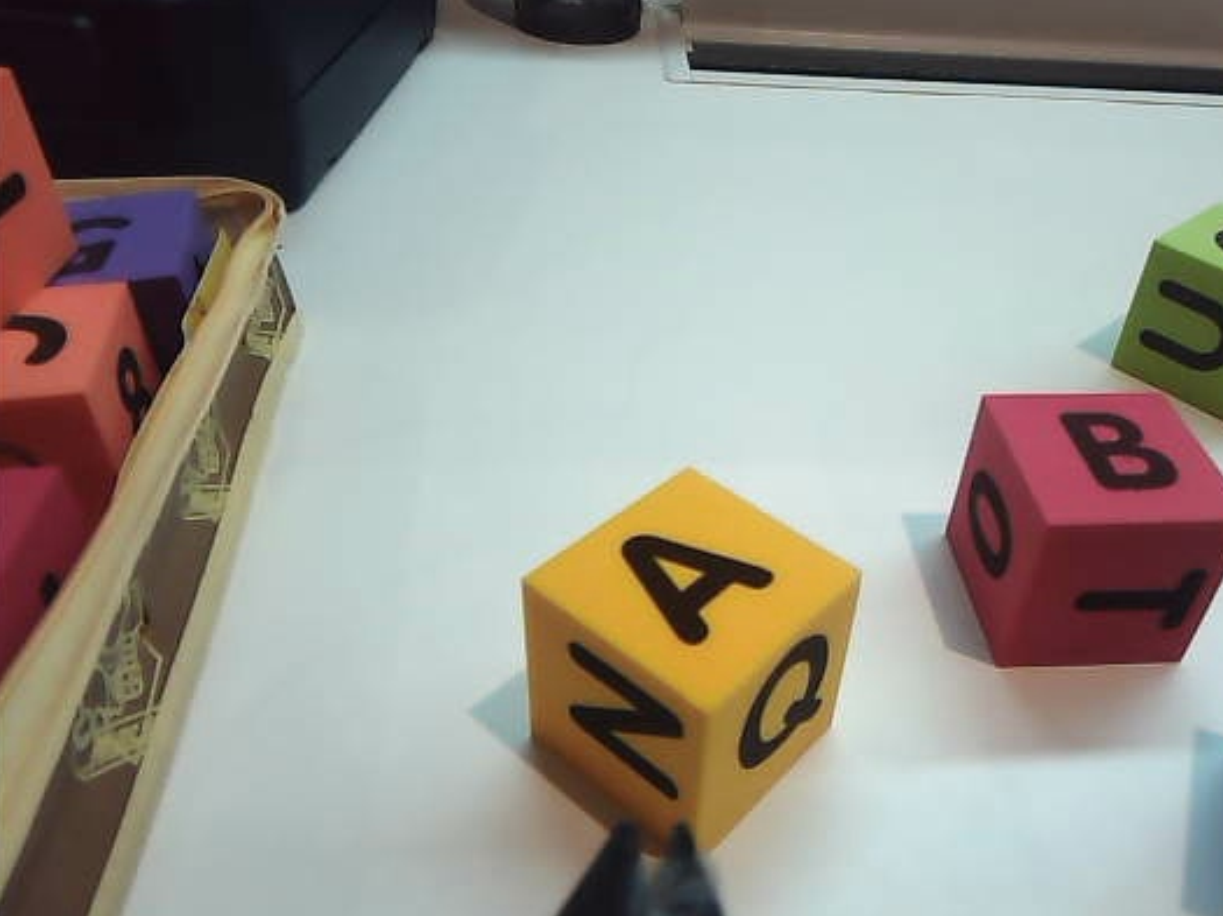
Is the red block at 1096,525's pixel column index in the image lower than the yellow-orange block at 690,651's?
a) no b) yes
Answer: a
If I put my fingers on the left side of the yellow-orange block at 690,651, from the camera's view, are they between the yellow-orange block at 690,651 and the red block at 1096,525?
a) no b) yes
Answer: a
